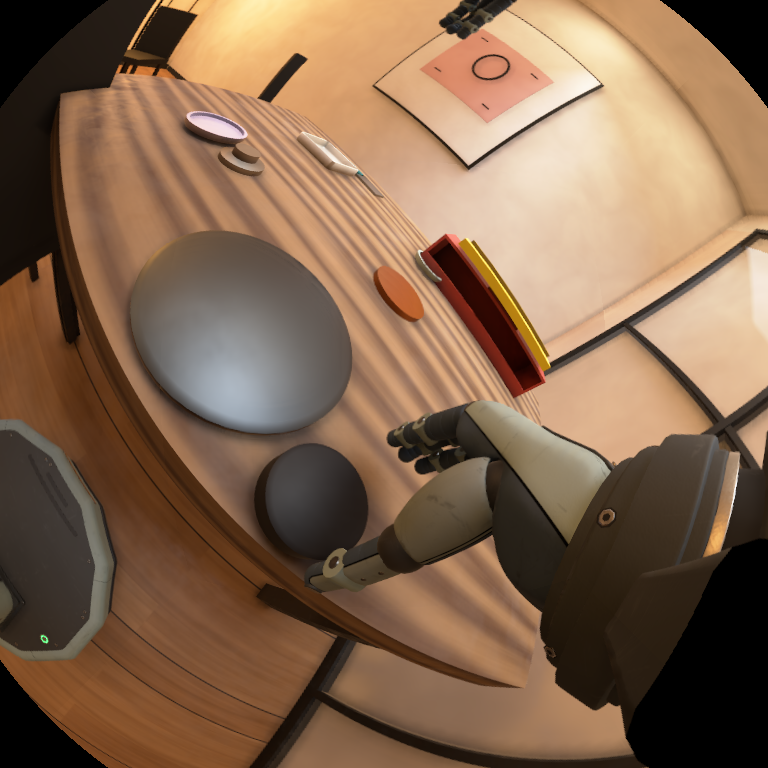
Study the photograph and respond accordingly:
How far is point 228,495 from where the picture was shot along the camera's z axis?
4.91 inches

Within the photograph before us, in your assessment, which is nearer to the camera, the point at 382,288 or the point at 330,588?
the point at 330,588

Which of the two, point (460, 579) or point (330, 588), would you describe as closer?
point (330, 588)

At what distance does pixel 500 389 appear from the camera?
0.530 m

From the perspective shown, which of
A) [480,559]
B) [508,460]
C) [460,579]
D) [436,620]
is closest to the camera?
[508,460]

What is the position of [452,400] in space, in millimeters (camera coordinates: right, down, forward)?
(86, 21, 352)

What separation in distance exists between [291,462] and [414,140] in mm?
2070

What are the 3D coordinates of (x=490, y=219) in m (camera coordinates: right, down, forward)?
(0.663, -1.024, 1.486)

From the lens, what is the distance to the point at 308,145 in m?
0.430

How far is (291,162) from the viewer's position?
1.175ft

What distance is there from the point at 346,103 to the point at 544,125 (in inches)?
54.28

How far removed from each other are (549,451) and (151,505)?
0.924m

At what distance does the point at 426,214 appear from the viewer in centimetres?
162.3

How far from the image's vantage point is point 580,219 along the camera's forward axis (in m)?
1.242

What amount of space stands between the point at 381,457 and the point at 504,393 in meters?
0.405

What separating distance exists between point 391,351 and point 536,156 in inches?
72.42

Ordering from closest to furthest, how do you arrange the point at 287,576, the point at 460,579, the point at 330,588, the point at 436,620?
the point at 330,588
the point at 287,576
the point at 436,620
the point at 460,579

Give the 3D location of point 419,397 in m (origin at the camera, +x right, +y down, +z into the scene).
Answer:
(0.037, 0.014, 0.298)

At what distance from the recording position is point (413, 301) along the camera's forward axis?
384mm

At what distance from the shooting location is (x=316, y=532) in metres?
0.129

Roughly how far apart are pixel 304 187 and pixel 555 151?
1.770 meters

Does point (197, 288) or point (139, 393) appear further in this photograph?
point (197, 288)

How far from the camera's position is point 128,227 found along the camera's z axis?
12.6 cm
